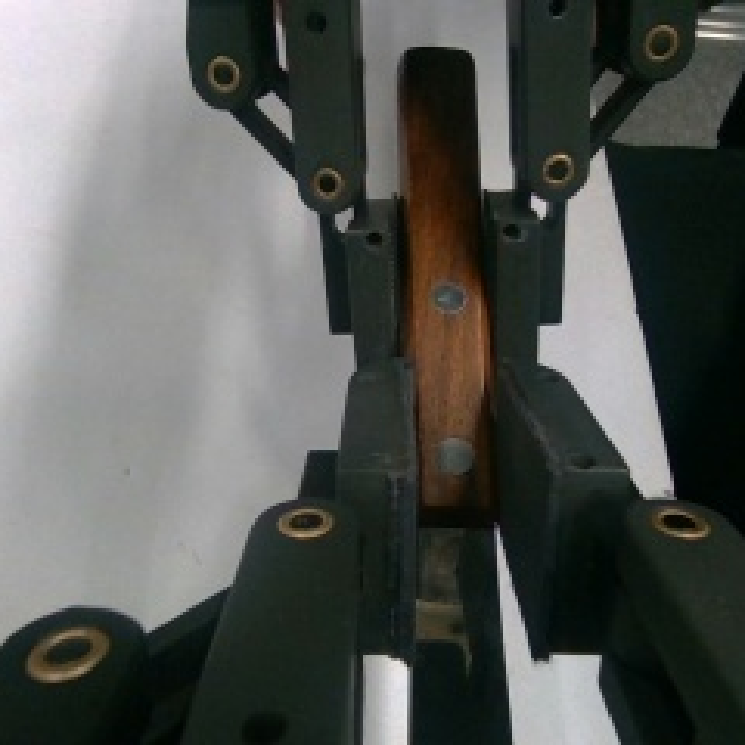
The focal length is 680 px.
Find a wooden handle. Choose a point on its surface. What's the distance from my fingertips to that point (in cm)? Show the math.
Where the fingertips would meet: at (448, 417), depth ≈ 11.4 cm
Wooden handle: at (448, 333), depth ≈ 9.7 cm
Forward = object depth - fingertip depth = 9.7 - 11.4 = -1.7 cm
Right of the fingertips ≈ -0.1 cm
Down from the fingertips ≈ -1.3 cm
Distance = √(forward² + right² + down²) = √((-1.7)² + (-0.1)² + (-1.3)²) = 2.1 cm
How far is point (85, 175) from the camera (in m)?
0.191
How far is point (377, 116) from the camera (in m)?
0.205
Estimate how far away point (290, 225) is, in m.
0.189
